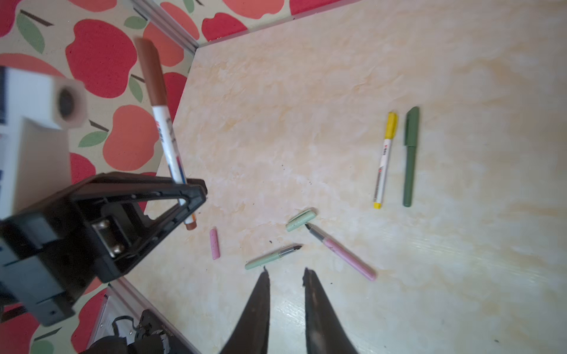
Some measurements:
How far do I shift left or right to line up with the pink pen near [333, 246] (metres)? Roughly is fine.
0.08 metres right.
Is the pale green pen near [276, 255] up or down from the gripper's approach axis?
Down.
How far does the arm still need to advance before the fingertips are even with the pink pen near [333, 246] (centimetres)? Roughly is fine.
About 16 centimetres.
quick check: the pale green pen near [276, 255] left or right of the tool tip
Left.
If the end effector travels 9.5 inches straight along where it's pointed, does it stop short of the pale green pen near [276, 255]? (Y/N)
N.
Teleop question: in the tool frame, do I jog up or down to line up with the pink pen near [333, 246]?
Down.
